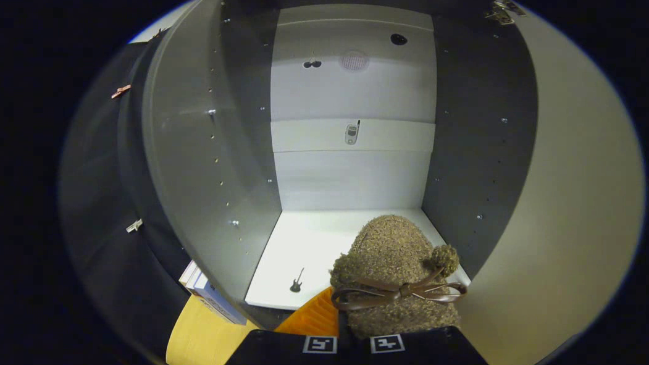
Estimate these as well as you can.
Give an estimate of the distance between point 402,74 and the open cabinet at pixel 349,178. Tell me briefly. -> Just about 0.101 m.
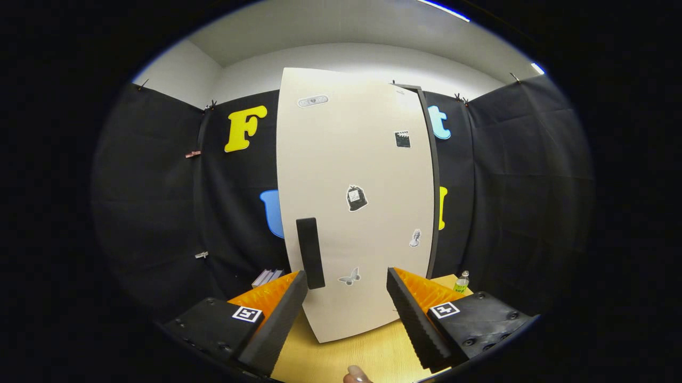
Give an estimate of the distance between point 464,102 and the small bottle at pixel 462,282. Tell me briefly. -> Just about 1.398 m.
